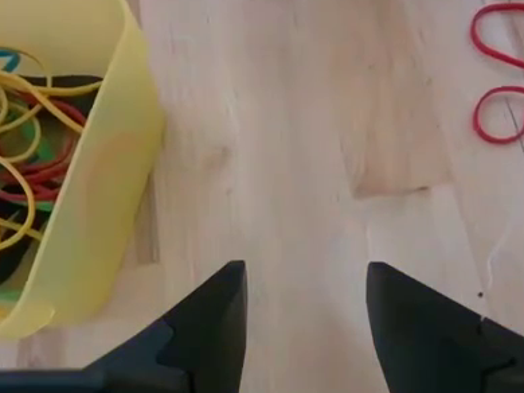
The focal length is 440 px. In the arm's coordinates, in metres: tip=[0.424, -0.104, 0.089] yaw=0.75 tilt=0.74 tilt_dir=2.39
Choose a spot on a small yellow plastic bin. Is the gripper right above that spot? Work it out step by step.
Small yellow plastic bin: pixel (63, 19)
Where the gripper would land: (306, 319)
Error right in the picture ≈ -0.092 m
Error up in the picture ≈ 0.109 m
Picture right, in the arm's axes = (cos(yaw), sin(yaw)) = (cos(0.75), sin(0.75)) = (0.732, 0.682)
Picture up, in the arm's axes = (-sin(yaw), cos(yaw)) = (-0.682, 0.732)
Move = error right × picture right + error up × picture up = -0.092 × (0.732, 0.682) + 0.109 × (-0.682, 0.732) = (-0.142, 0.017) m
New position = tip + move = (0.424, -0.104) + (-0.142, 0.017) = (0.282, -0.087) m
Length of the move = √((-0.142)² + 0.017²) = 0.143 m
Lined up (within 0.02 m)? 0.143 ≥ 0.02, so no
